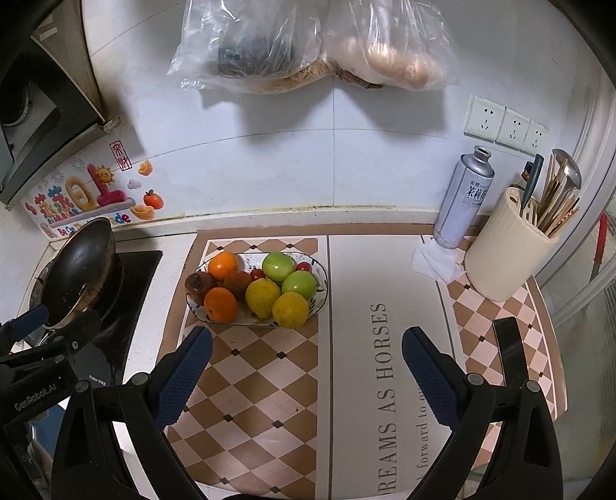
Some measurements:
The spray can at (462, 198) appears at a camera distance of 38.5 centimetres.
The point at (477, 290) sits 41.1 centimetres from the camera.
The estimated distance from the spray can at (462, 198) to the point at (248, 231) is 48.3 centimetres.
